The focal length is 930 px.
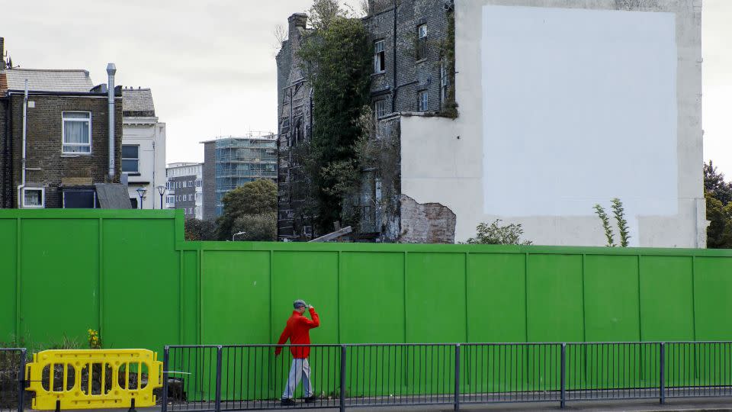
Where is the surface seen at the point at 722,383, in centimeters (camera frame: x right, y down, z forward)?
(720, 358, 1886)

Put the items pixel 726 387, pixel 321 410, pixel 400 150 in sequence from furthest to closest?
pixel 400 150
pixel 726 387
pixel 321 410

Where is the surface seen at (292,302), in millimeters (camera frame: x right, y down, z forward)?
(-1336, 1751, 16953)

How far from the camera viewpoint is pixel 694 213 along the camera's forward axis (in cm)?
3659

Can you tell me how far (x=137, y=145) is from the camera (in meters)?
58.9

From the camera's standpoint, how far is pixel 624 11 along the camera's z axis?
117 feet

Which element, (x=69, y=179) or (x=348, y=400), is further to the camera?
(x=69, y=179)

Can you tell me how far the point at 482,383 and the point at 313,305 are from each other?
11.2 ft

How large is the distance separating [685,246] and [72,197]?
2463 cm

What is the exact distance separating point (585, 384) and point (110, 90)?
2697cm

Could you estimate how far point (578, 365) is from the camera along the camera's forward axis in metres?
18.2

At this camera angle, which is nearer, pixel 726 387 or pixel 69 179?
pixel 726 387

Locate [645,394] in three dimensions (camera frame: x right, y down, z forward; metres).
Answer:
(5.26, 3.53, 17.56)

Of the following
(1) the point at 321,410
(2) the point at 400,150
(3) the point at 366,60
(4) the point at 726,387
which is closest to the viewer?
(1) the point at 321,410

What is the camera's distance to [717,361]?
18812mm

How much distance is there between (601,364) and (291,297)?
244 inches

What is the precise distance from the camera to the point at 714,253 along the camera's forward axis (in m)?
19.6

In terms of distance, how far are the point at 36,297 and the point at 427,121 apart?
19745mm

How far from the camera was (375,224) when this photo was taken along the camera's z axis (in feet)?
113

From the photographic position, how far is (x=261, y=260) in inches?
659

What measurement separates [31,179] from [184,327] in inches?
973

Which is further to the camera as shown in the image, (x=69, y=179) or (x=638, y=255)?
(x=69, y=179)

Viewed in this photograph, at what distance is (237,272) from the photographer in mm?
16625
